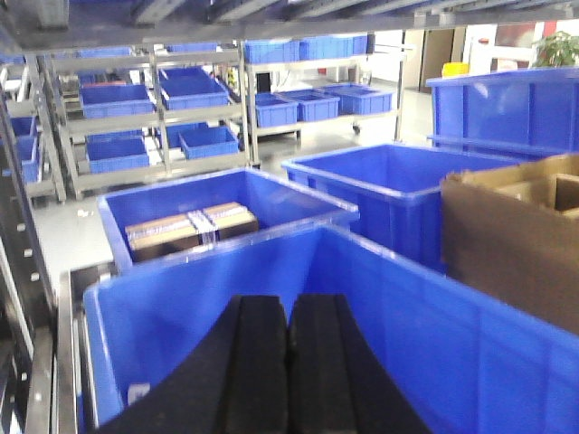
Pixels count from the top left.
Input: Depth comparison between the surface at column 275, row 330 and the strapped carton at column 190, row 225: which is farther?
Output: The strapped carton at column 190, row 225
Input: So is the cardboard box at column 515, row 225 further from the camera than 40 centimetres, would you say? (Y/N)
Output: Y
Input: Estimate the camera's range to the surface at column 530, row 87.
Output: 95.4 centimetres
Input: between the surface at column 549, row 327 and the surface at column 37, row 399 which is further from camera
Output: The surface at column 37, row 399
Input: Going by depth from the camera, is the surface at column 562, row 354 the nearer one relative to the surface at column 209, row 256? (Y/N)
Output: Y
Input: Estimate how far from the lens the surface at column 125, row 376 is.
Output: 50.5 centimetres
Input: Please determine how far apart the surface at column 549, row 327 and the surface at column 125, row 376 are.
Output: 42.2 centimetres
